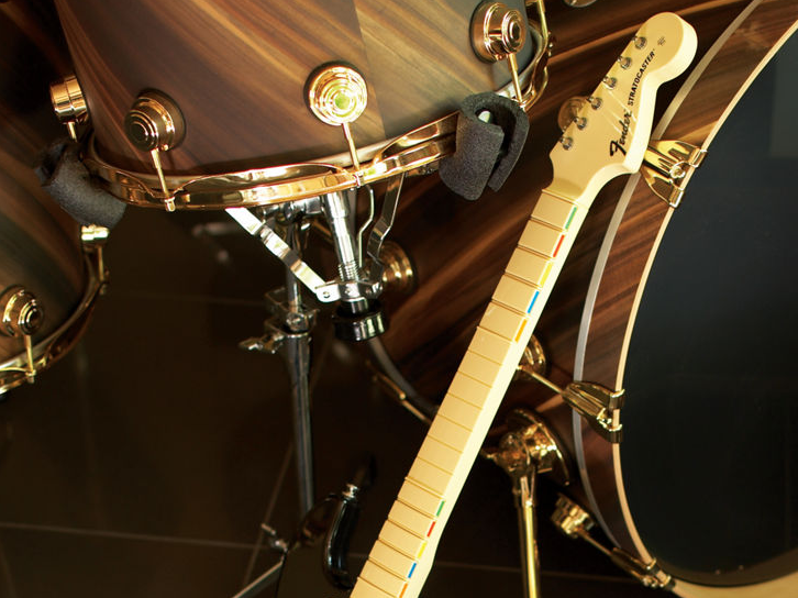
Taking depth into account, what's the distance between the guitar neck located at (462, 425) and the drum hoop located at (312, 170) in meters? Reply in plain English.
The direct distance between the guitar neck located at (462, 425) and the drum hoop located at (312, 170) works out to 0.24 m.
Tell me how far into the scene the drum hoop located at (312, 170) sits, measured from the camera. Answer in meters. Reply in plain English.
Relative to the camera, the drum hoop located at (312, 170) sits at a depth of 1.58 m.
How long is it, the drum hoop located at (312, 170) in meters? Reply in plain English.
Based on the photo, the length of the drum hoop located at (312, 170) is estimated at 0.33 m.
Where along the depth axis is the guitar neck located at (462, 425), counting from the camera in meters? Reply in plain English.
From the lens, the guitar neck located at (462, 425) is about 1.68 m away.
